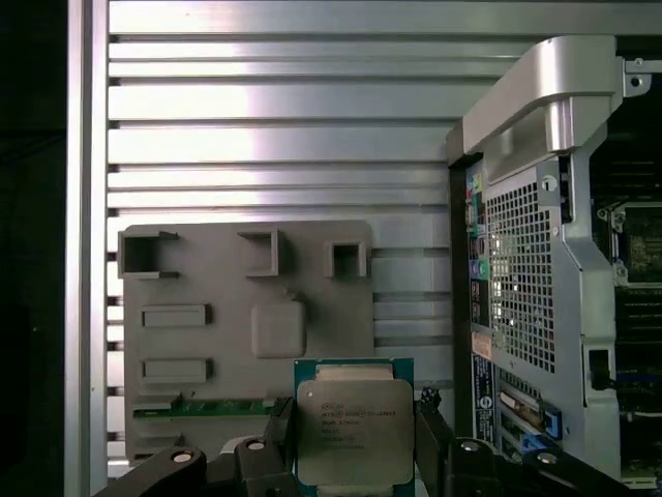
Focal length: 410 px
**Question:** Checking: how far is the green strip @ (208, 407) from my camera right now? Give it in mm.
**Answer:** Its depth is about 341 millimetres.

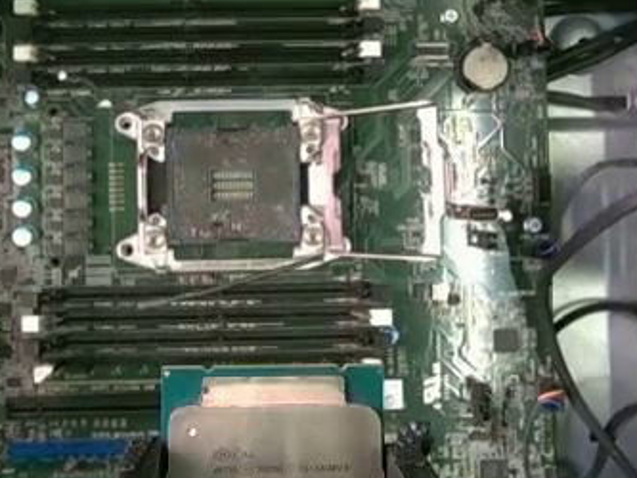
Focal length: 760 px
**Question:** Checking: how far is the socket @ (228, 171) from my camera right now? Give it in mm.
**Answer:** Its depth is about 334 millimetres.

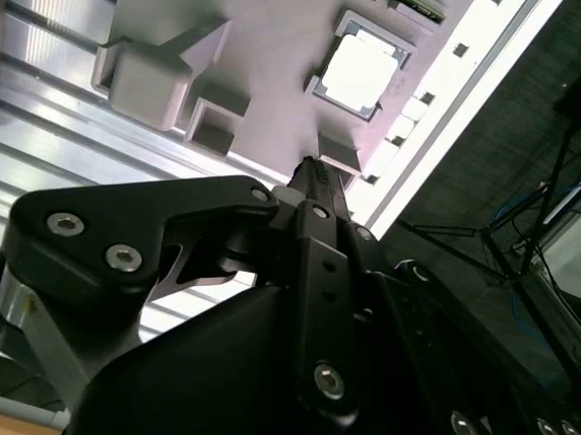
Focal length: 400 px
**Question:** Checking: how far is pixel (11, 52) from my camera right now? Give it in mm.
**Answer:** Its depth is about 298 millimetres.

